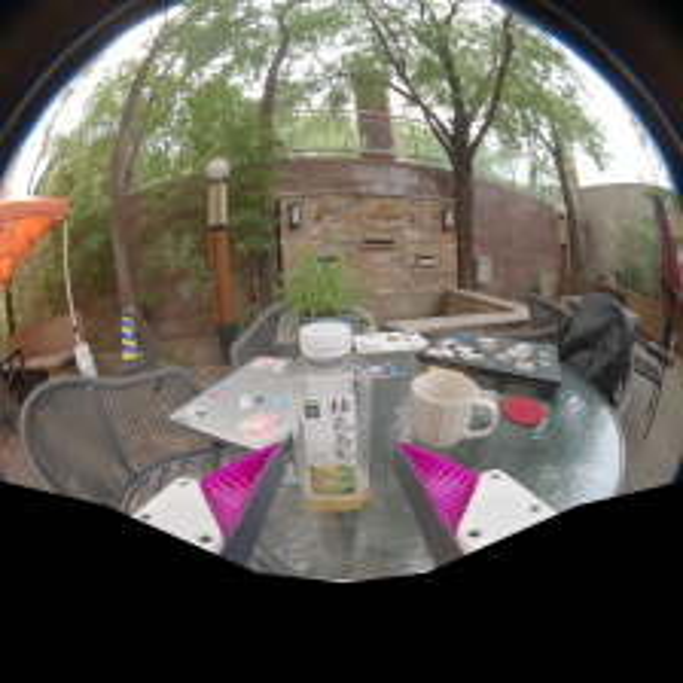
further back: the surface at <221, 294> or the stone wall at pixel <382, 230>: the stone wall at pixel <382, 230>
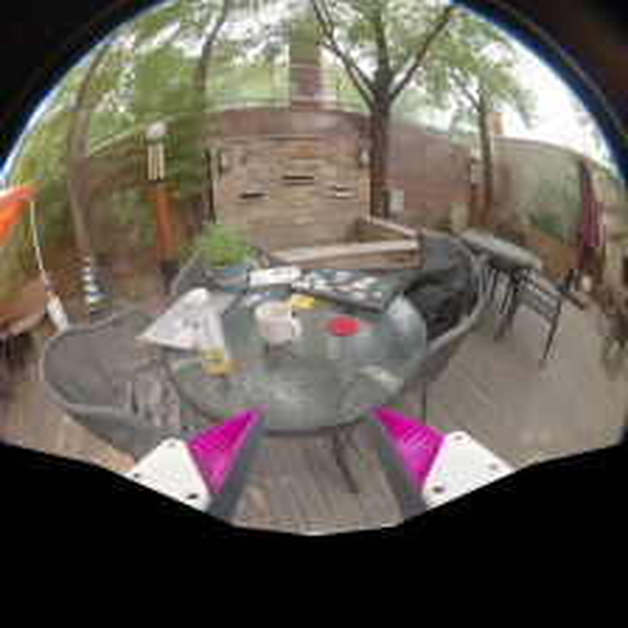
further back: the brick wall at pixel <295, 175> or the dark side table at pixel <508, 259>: the brick wall
